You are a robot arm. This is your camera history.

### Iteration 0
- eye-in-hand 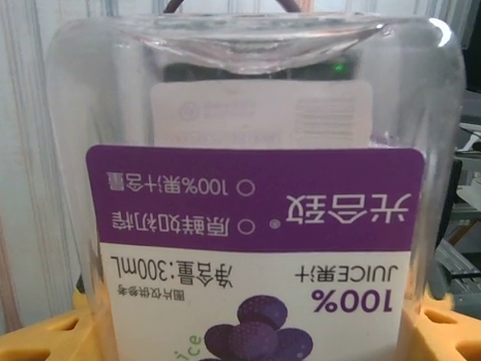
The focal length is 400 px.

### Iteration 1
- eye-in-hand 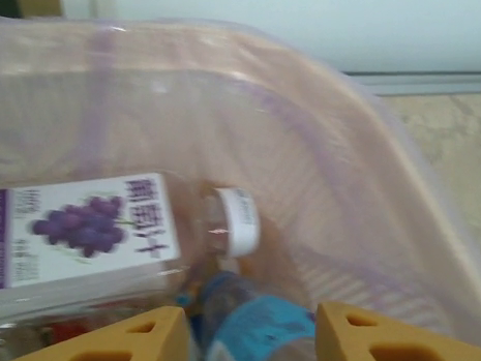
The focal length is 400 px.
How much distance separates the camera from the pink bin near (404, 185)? Roughly 14.9 centimeters.
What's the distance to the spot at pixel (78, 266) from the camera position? Roughly 18.2 centimeters.
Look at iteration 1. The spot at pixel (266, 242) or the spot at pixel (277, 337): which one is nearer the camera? The spot at pixel (277, 337).
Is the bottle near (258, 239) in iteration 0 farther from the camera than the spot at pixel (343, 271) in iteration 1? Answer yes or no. No.
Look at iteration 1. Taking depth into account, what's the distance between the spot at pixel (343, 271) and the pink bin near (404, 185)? Roughly 5.7 centimeters.
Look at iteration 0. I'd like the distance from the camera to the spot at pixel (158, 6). Roughly 60.3 centimeters.
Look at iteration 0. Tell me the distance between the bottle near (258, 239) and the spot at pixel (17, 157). Roughly 70.4 centimeters.
